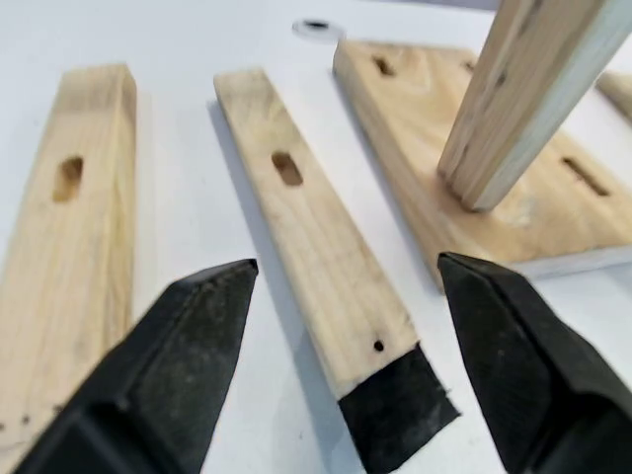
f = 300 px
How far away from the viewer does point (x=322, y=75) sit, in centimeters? 28.6 cm
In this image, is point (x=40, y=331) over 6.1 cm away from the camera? yes
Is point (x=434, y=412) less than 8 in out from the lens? yes
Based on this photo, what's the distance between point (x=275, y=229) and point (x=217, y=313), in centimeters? 8.2 cm
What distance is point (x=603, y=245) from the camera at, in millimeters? 167 mm
